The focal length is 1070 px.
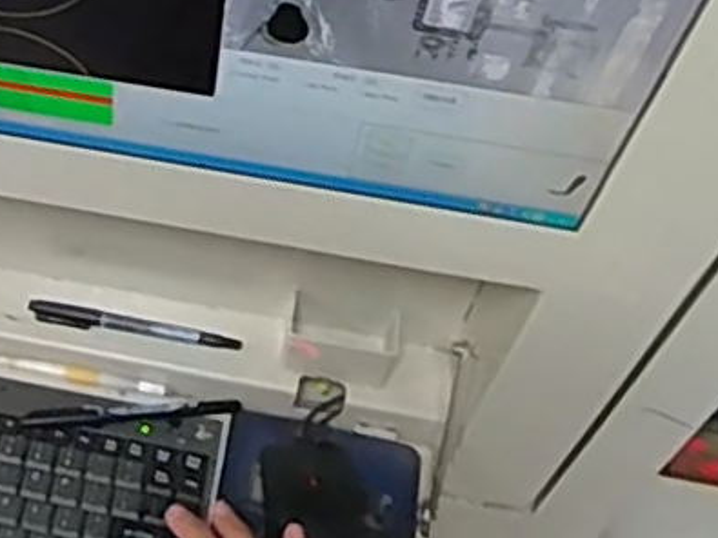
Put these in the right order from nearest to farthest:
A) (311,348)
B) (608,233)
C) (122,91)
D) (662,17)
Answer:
(662,17) < (122,91) < (608,233) < (311,348)

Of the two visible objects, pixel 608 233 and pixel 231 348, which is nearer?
pixel 608 233

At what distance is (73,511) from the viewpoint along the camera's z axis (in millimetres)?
641

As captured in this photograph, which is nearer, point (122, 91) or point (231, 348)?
point (122, 91)

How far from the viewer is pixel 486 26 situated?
41.6 cm

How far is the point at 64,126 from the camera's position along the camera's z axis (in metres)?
0.473

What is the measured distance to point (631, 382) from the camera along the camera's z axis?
0.598 meters

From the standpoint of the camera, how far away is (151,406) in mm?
684

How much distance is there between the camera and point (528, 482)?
0.696 metres

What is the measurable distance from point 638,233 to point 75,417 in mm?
357

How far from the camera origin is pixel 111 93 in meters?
0.452

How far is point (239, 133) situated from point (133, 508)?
0.934 feet

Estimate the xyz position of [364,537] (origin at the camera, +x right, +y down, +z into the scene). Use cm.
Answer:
(0.0, 15.7, 66.1)

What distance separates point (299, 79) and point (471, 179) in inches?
3.67

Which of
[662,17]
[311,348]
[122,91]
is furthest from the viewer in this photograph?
[311,348]

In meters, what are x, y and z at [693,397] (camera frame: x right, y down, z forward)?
(0.164, 0.063, 0.603)

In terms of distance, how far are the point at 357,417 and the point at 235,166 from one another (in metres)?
0.262

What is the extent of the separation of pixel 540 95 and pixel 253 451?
332 mm

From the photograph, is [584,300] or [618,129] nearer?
[618,129]

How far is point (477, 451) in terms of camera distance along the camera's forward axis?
68.0 cm

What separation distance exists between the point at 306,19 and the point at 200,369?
0.330 m

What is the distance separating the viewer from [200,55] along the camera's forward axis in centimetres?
43.1

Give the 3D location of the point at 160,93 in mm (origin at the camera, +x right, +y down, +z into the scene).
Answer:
(-85, -76, 457)
